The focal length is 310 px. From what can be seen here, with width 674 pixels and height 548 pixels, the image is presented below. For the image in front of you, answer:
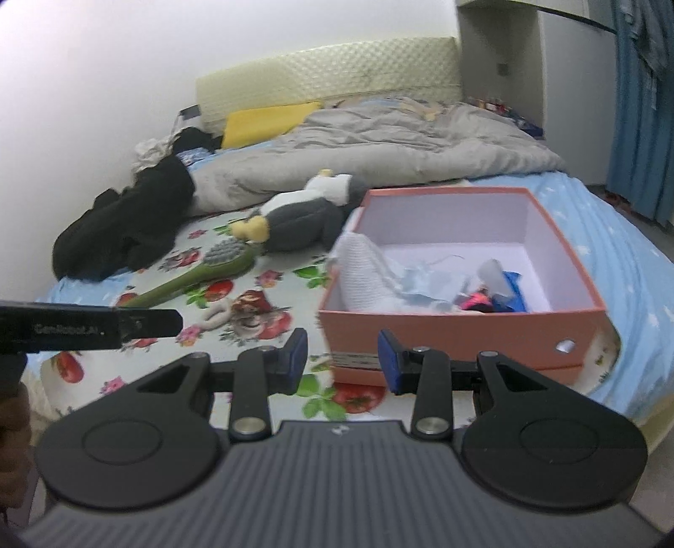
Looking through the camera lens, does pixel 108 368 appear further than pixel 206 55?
No

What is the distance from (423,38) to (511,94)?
74.7 centimetres

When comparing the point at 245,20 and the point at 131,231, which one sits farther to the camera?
the point at 245,20

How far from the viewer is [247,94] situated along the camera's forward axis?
1.838 meters

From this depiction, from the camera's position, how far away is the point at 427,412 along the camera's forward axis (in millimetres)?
61

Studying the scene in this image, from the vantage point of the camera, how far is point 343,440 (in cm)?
5.2

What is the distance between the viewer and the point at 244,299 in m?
0.498

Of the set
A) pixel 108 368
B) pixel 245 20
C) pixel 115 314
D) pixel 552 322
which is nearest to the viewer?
pixel 115 314

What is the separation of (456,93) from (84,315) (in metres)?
2.241

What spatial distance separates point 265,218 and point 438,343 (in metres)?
0.393

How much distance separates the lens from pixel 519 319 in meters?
0.254

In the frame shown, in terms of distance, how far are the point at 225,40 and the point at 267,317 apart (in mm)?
2125

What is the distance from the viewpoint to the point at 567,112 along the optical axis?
1.445 m

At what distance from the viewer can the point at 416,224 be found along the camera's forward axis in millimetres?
585

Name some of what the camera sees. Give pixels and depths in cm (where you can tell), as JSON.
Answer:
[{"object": "white fabric ring", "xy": [217, 314]}, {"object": "green long-handled brush", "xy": [197, 274], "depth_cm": 59.5}, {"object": "pink box", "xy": [463, 329], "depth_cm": 27.6}, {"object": "light blue face mask", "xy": [429, 280], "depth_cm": 41.5}, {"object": "white cloth", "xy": [362, 269], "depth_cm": 40.2}]

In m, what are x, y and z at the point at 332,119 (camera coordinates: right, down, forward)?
(-0.038, -0.590, 1.207)

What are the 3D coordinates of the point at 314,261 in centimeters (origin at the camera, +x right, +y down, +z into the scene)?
(-5.5, 0.0, 61.4)

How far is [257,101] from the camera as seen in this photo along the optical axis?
1867 millimetres
